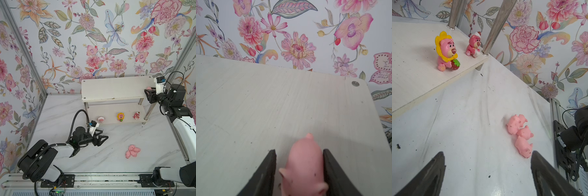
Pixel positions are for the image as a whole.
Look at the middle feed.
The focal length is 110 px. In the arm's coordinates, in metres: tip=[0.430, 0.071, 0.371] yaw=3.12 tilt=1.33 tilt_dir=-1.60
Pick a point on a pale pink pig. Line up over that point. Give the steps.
Pale pink pig: pixel (305, 163)
Where the gripper would land: (297, 155)
Gap right in the image ≈ 0.005 m
Gap up in the image ≈ -0.011 m
Image right, in the arm's axes = (cos(yaw), sin(yaw)) = (cos(3.12), sin(3.12)) = (-1.000, 0.022)
Image up, in the arm's axes = (-sin(yaw), cos(yaw)) = (-0.022, -1.000)
Move = gap right * image right + gap up * image up = 0.005 * (-1.000, 0.022) + (-0.011) * (-0.022, -1.000) = (-0.005, 0.011) m
Target = tip + move = (0.430, 0.071) + (-0.005, 0.011) = (0.425, 0.082) m
Length of the move = sqrt((-0.005)^2 + 0.011^2) = 0.012 m
Already lined up (within 0.02 m)? 0.012 < 0.02, so yes
